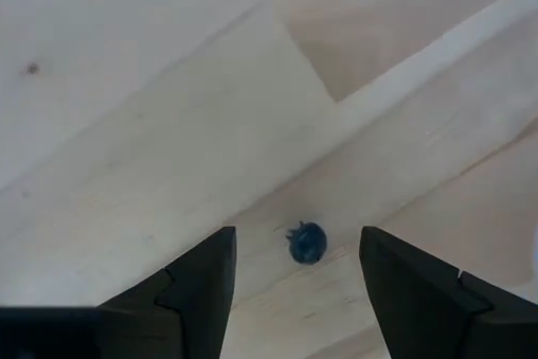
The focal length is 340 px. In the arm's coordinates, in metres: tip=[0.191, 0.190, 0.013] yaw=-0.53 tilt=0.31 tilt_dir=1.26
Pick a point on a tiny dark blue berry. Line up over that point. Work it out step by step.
Tiny dark blue berry: pixel (306, 237)
Going straight down, the gripper lands at: (289, 229)
Gap right in the picture: about 0.006 m
Gap up in the picture: about -0.002 m
Picture right, in the arm's axes = (cos(yaw), sin(yaw)) = (cos(-0.53), sin(-0.53)) = (0.863, -0.506)
Picture up, in the arm's axes = (-sin(yaw), cos(yaw)) = (0.506, 0.863)
Move = gap right * picture right + gap up * picture up = 0.006 * (0.863, -0.506) + (-0.002) * (0.506, 0.863) = (0.004, -0.005) m
New position = tip + move = (0.191, 0.190) + (0.004, -0.005) = (0.195, 0.185) m
Length of the move = sqrt(0.004^2 + (-0.005)^2) = 0.006 m
Lined up to begin with (within 0.02 m)? 0.006 < 0.02, so yes
